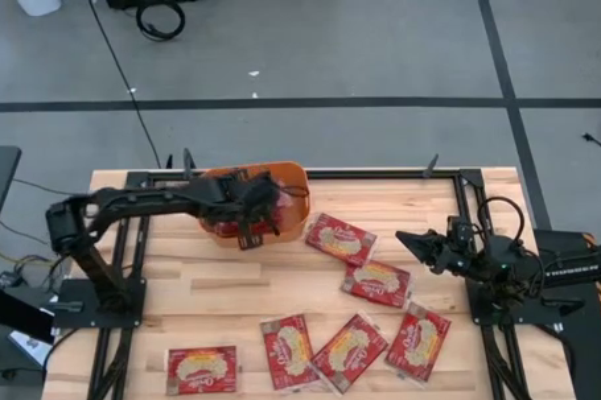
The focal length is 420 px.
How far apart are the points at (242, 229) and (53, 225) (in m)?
0.39
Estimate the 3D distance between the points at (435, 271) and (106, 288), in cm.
67.0
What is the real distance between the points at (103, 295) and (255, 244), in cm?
33.7
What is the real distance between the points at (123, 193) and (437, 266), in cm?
57.4
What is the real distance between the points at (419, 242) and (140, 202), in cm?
53.9
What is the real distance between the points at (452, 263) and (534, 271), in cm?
15.8
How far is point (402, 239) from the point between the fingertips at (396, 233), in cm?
1.9
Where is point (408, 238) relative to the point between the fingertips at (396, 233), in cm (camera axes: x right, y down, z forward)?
2.1, 1.1, -1.5
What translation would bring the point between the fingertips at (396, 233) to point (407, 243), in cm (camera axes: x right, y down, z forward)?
1.9, 2.2, -1.3
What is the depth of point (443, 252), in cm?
78.3
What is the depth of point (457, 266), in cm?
85.0
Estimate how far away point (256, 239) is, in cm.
94.8
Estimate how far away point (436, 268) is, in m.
0.79
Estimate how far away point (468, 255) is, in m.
0.85
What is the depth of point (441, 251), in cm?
78.3
